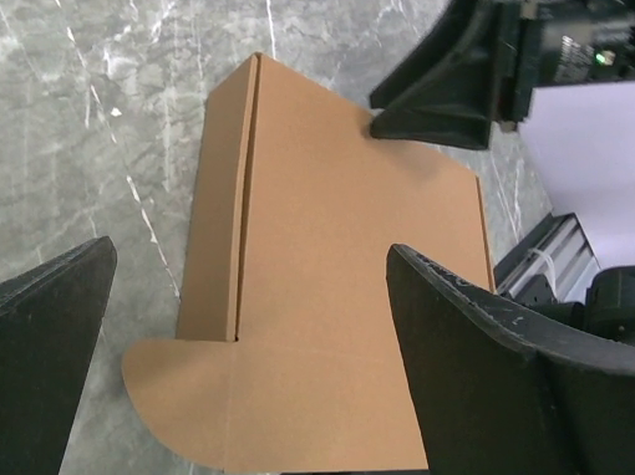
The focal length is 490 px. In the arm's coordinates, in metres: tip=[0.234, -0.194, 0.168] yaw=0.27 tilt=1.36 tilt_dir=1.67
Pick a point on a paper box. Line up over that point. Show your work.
Paper box: at (278, 377)
Spot straight below the gripper: (81, 317)
Error right in the picture ≈ 0.086 m
Error up in the picture ≈ -0.029 m
Picture right, in the arm's axes = (cos(yaw), sin(yaw)) = (cos(0.27), sin(0.27)) = (0.964, 0.267)
Picture up, in the arm's axes = (-sin(yaw), cos(yaw)) = (-0.267, 0.964)
Move = error right × picture right + error up × picture up = 0.086 × (0.964, 0.267) + (-0.029) × (-0.267, 0.964) = (0.091, -0.005) m
New position = tip + move = (0.234, -0.194) + (0.091, -0.005) = (0.325, -0.199) m
Length of the move = √(0.091² + (-0.005)²) = 0.091 m
Lined up to begin with (within 0.02 m)? 0.091 ≥ 0.02, so no
